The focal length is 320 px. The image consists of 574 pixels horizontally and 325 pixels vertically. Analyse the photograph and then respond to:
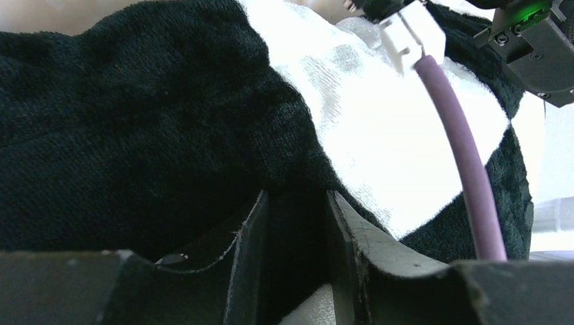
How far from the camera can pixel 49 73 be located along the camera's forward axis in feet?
0.32

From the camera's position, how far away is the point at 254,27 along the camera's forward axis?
0.14 metres

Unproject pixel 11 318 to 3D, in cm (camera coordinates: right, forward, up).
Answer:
(-2.6, 3.1, -1.5)

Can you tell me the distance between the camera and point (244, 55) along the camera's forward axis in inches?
5.14

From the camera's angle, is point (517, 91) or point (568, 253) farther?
point (568, 253)

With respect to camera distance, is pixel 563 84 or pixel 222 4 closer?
pixel 222 4

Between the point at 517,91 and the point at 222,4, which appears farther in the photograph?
the point at 517,91

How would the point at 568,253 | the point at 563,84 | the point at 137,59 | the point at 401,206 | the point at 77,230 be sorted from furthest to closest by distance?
the point at 568,253 > the point at 563,84 > the point at 401,206 > the point at 137,59 > the point at 77,230

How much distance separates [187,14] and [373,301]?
0.399ft

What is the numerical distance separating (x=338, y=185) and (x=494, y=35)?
15.9 cm

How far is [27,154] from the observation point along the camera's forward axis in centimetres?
8.6

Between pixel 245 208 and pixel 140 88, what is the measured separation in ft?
0.18

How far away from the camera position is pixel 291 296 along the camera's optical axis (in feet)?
0.36

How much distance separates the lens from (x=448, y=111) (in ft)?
0.41

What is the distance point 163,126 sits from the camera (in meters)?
0.10

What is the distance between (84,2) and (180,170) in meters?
0.12

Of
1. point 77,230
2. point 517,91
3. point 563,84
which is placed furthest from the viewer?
point 517,91

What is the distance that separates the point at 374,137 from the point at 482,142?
0.306 feet

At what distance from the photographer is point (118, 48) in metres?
0.11

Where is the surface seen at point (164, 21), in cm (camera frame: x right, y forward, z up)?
(-4.7, 12.1, 5.4)

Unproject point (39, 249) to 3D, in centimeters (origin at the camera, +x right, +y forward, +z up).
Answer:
(-6.4, 8.3, -2.3)

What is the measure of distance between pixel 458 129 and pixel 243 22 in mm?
101

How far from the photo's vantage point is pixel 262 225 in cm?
11.8
